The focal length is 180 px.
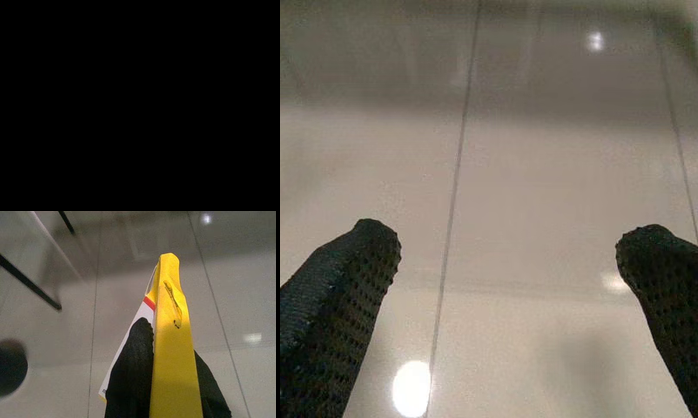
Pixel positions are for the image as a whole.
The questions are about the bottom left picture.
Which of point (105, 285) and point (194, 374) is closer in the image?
point (194, 374)

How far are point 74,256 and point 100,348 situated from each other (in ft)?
1.814

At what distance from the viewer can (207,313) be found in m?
0.717

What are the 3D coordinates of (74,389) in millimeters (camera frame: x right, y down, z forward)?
(-254, 287, 676)

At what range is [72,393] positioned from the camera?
0.670m

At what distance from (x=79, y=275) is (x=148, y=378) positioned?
0.932 meters

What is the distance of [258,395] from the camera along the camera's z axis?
0.566m

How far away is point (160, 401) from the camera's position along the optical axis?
56 millimetres

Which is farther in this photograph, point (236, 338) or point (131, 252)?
point (131, 252)

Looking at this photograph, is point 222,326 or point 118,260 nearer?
point 222,326

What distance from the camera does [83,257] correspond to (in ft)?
3.127

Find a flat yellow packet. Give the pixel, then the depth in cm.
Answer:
(172, 340), 7.2 cm

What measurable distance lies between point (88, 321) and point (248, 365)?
2.125 feet

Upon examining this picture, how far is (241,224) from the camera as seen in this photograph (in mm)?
882

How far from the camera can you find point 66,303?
850mm

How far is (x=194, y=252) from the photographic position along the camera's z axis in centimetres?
86.2

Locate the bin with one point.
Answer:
(12,367)

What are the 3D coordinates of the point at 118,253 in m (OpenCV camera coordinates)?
(-0.111, -0.321, 0.926)

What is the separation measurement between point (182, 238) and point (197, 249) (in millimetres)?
102
